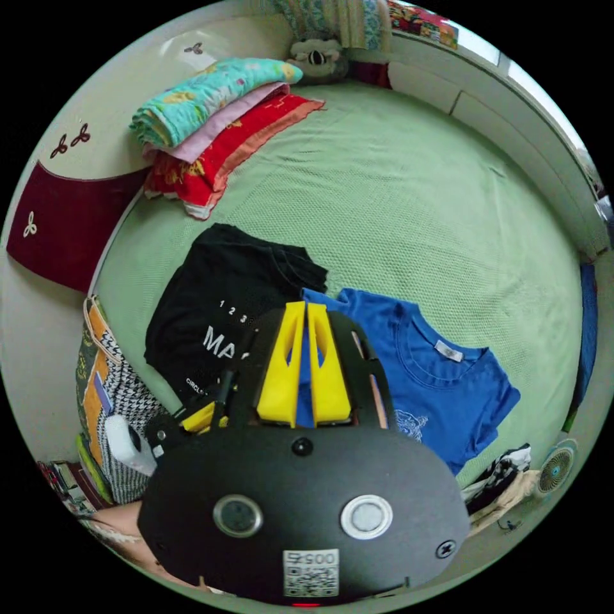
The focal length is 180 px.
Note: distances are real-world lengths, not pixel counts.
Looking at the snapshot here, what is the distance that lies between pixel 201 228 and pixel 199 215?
51 millimetres

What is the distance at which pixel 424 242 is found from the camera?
35.7cm

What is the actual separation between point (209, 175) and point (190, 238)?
0.21 meters

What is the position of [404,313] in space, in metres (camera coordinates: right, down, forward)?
(0.189, 0.004, 0.327)

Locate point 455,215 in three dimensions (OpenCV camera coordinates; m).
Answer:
(0.410, -0.268, 0.358)

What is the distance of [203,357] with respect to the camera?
0.34m

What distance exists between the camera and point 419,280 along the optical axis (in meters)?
0.35

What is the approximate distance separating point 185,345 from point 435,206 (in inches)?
28.27

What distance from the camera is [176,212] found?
0.46 m

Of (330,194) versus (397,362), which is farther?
(330,194)

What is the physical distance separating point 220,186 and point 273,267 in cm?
40.5

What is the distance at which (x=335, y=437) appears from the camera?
0.156ft

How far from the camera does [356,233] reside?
0.38 m

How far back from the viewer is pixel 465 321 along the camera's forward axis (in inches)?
12.64

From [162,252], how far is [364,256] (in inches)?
23.59

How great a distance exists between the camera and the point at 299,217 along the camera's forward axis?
404 mm

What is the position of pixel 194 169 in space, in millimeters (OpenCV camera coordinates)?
(-355, -435, 377)

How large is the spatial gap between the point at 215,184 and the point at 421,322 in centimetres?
69.4

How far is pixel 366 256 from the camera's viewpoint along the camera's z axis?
0.37m

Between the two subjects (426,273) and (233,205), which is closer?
(426,273)

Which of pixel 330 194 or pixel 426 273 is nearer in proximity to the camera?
pixel 426 273
